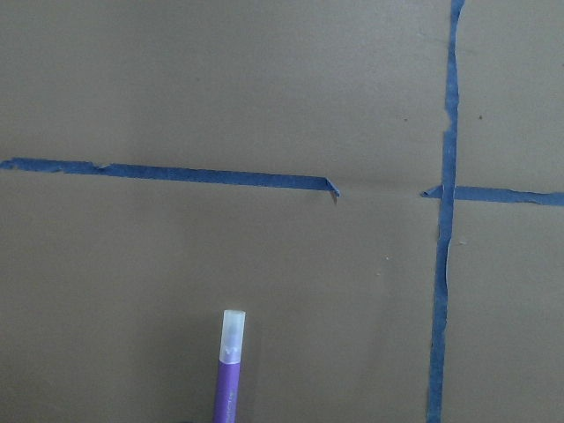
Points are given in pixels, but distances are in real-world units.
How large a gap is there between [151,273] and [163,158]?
0.293 feet

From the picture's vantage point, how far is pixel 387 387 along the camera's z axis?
11.74 inches

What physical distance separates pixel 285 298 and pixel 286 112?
14.2 cm

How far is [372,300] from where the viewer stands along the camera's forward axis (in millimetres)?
302

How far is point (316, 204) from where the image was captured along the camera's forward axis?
30.8 cm

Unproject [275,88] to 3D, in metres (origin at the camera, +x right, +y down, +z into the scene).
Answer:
(-0.006, -0.094, 0.315)

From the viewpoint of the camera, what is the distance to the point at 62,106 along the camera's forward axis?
323mm

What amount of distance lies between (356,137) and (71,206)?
227 mm

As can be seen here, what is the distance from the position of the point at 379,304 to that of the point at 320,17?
0.224 meters

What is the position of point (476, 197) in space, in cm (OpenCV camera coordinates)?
(14.3, -0.9, 30.2)

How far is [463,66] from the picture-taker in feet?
1.011

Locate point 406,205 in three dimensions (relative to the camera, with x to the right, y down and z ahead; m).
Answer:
(0.092, -0.003, 0.305)

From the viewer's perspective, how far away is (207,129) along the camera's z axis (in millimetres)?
316

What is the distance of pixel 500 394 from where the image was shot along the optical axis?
0.964 feet

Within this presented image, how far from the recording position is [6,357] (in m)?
0.313

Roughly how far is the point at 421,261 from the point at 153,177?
0.213m

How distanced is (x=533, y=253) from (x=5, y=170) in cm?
40.9

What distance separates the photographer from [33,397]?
311mm
